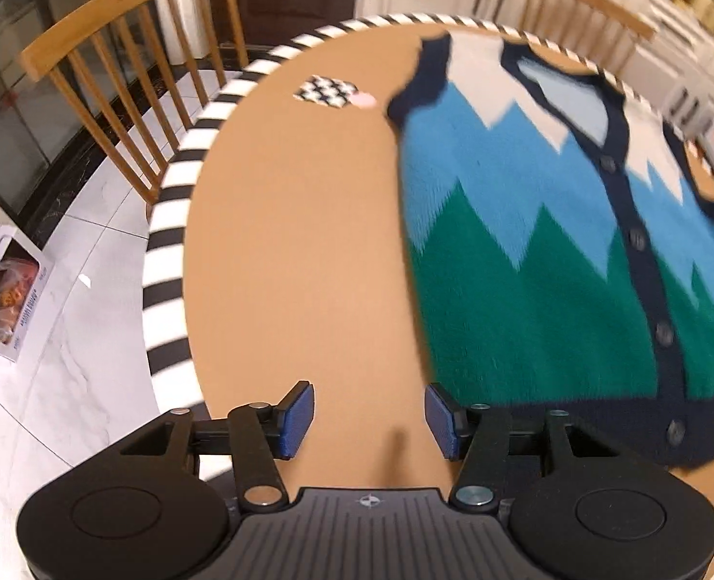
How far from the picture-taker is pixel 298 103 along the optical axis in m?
0.336

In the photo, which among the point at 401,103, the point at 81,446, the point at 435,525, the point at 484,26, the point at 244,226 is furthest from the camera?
the point at 81,446

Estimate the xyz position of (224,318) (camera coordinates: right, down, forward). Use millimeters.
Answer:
(-85, 18, 223)

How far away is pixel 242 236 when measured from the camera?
0.832 feet

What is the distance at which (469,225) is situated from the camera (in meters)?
0.259

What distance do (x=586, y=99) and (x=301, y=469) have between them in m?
0.615

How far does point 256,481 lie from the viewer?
0.065 metres

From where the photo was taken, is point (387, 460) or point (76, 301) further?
point (76, 301)

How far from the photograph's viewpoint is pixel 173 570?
1.45 inches

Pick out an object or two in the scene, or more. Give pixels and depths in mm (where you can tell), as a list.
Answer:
- knit sleeveless cardigan (535,238)
- round tan table (294,257): 251 mm

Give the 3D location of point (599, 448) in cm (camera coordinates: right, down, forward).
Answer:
(6.2, 4.0, 7.1)

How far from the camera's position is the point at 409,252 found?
0.257m

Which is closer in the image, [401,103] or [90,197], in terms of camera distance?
[401,103]

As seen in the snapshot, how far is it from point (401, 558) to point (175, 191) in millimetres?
298

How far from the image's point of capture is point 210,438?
0.299ft

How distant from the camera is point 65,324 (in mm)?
978

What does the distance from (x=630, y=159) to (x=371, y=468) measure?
19.48 inches

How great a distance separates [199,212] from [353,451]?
20.5 centimetres
